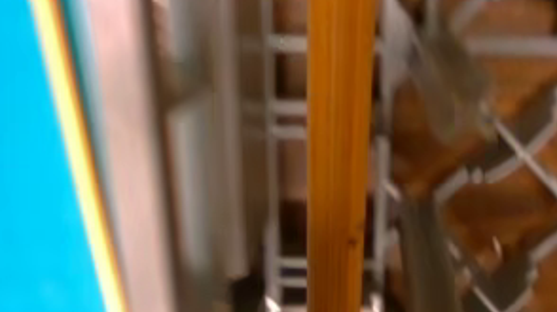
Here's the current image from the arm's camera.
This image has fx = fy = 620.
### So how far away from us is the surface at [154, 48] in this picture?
Approximately 11.8 centimeters.

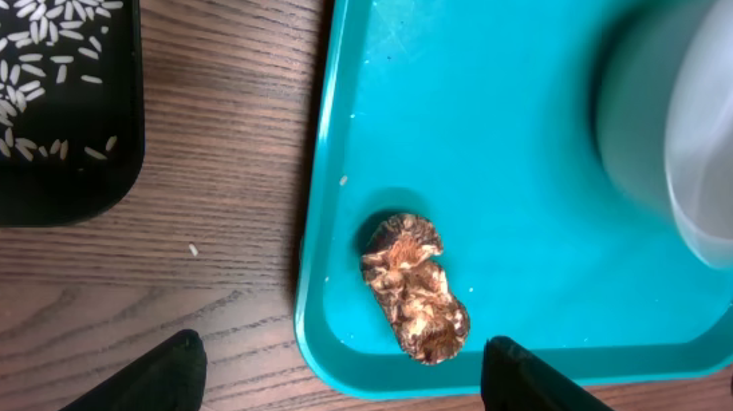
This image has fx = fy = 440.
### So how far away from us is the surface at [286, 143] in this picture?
Approximately 17.1 centimeters.

